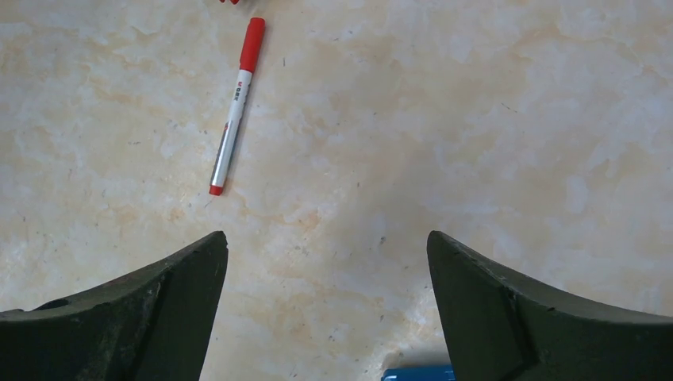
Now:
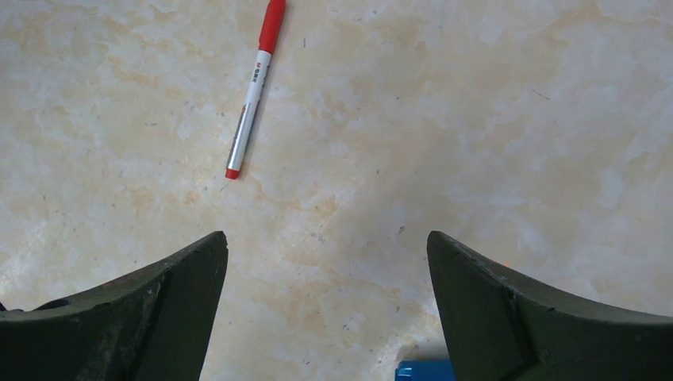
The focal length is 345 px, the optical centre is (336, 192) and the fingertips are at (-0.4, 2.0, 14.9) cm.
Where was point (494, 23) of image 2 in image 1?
[462, 41]
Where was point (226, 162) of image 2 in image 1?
[210, 179]
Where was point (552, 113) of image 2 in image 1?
[521, 124]
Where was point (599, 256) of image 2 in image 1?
[570, 259]
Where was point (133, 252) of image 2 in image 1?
[117, 271]
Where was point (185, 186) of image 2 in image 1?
[169, 204]
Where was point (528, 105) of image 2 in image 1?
[498, 118]
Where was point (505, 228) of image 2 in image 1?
[481, 235]
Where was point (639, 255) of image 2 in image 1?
[606, 256]
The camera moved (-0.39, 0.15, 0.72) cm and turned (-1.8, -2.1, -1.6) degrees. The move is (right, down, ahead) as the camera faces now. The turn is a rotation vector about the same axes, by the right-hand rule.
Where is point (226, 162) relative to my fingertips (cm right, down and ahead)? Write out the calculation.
In image 1: (210, 179)
Lens distortion: small
Corrected for the turn = (210, 179) rotated by (1.8, 2.1, 1.6) degrees = (224, 165)
Disparity in y = 165 − 162 = 3 px, too small to triangulate
Depth ≈ 27.4 cm
Right of the camera = (x − centre x) × depth ÷ focal length = (226 − 336) × 27.4 ÷ 345 = -8.7 cm
Down from the camera = (y − centre y) × depth ÷ focal length = (162 − 192) × 27.4 ÷ 345 = -2.4 cm
Offset = (right, down, depth) − fingertips = (-8.7, -2.4, 27.4) − (-0.4, 2.0, 14.9) = (-8.3, -4.4, 12.5) cm
Between the fingers? no
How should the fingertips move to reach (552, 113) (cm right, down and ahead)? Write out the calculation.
In image 1: (521, 124)
Lens distortion: small, but the parallax is too slight for a reliable depth
Depth ≈ 22.5 cm
Right of the camera ≈ 14.3 cm
Down from the camera ≈ -5.3 cm
Offset = (right, down, depth) − fingertips = (14.3, -5.3, 22.5) − (-0.4, 2.0, 14.9) = (14.7, -7.3, 7.6) cm
Between the fingers? no
